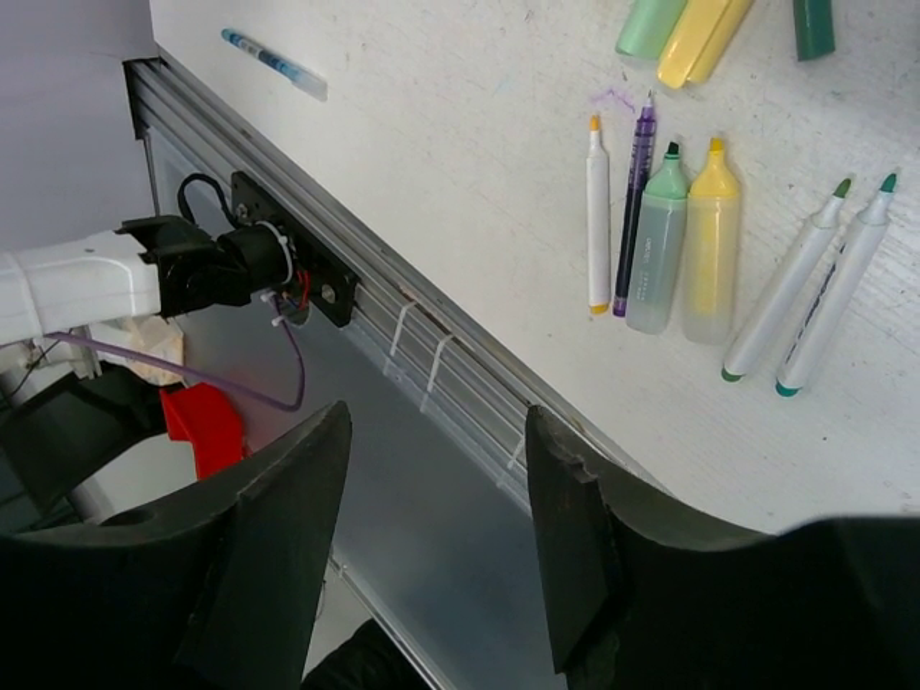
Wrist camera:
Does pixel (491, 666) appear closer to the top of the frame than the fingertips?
No.

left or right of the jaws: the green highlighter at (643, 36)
Right, I think.

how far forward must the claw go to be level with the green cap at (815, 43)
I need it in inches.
About 6.0 inches along the axis.

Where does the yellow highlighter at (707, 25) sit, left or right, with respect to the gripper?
Going by the photo, right.

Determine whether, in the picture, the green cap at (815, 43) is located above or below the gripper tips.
The green cap at (815, 43) appears above the gripper tips in the picture.

